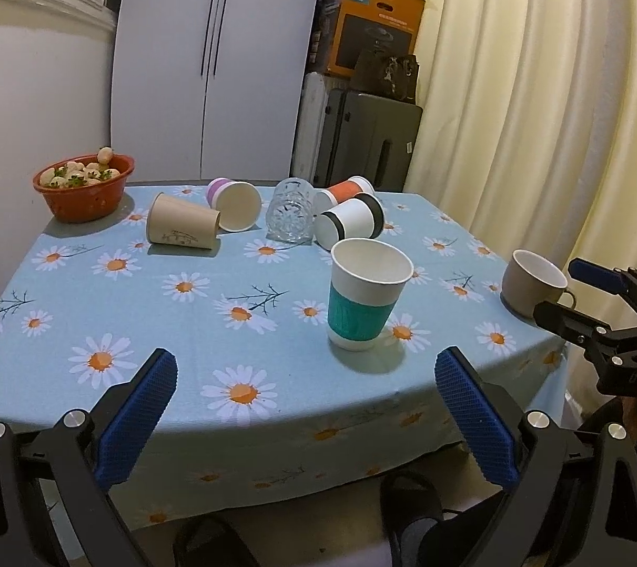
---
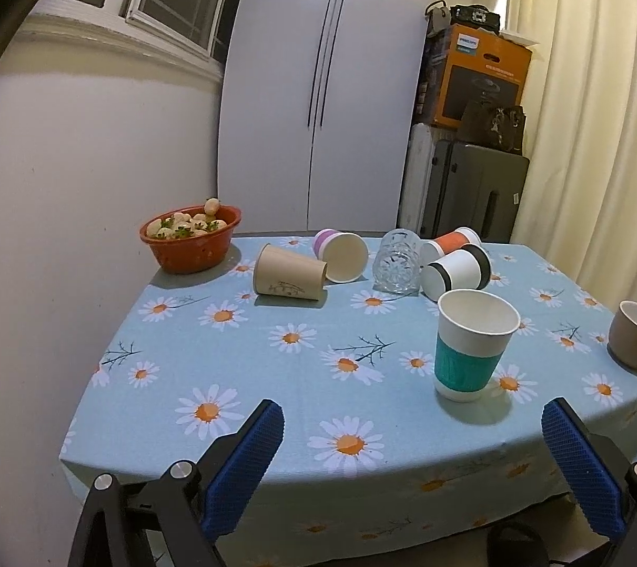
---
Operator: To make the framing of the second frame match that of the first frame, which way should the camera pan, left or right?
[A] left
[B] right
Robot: [B]
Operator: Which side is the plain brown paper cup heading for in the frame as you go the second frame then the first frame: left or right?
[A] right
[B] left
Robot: [B]
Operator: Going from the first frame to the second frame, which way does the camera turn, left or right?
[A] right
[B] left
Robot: [B]
